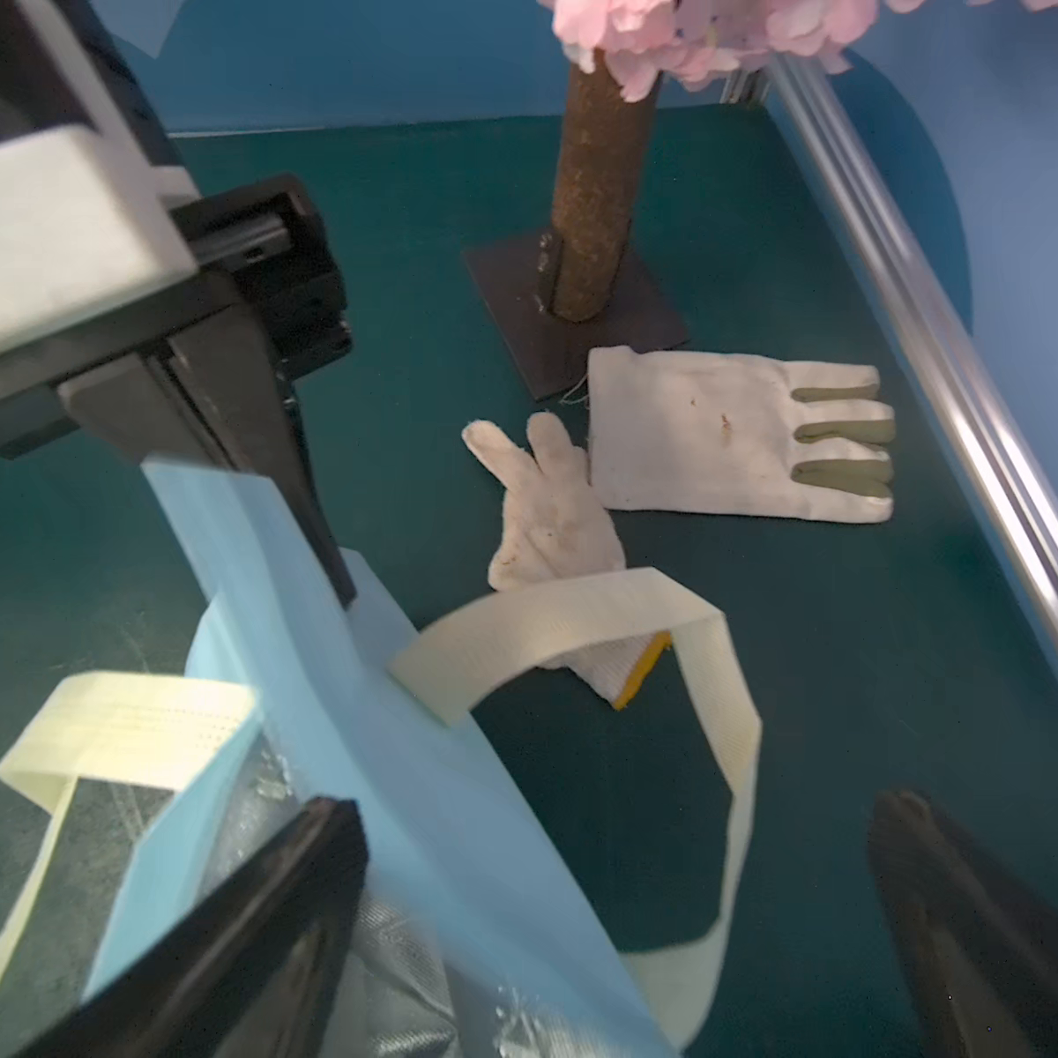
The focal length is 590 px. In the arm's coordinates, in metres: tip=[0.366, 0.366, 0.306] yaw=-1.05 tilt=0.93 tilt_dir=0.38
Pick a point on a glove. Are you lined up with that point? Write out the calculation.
Glove: at (715, 431)
Spot straight below the gripper: (514, 817)
Error right in the image: about 0.132 m
Error up in the image: about 0.252 m
Image right, in the arm's axes = (cos(yaw), sin(yaw)) = (cos(-1.05), sin(-1.05)) = (0.498, -0.867)
Image up, in the arm's axes = (-sin(yaw), cos(yaw)) = (0.867, 0.498)
Move = error right * image right + error up * image up = 0.132 * (0.498, -0.867) + 0.252 * (0.867, 0.498) = (0.284, 0.011) m
New position = tip + move = (0.366, 0.366) + (0.284, 0.011) = (0.650, 0.377) m
Length of the move = sqrt(0.284^2 + 0.011^2) = 0.284 m
Lined up (within 0.02 m)? 0.284 >= 0.02, so no
